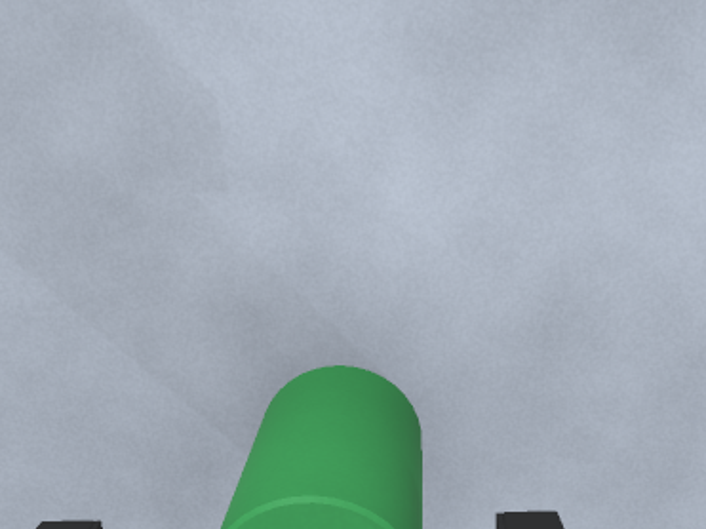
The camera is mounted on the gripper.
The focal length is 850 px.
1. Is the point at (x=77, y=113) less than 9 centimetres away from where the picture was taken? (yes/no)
no
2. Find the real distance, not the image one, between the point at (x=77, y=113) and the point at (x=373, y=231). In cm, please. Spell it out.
six centimetres
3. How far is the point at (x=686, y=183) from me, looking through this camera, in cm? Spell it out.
fifteen centimetres
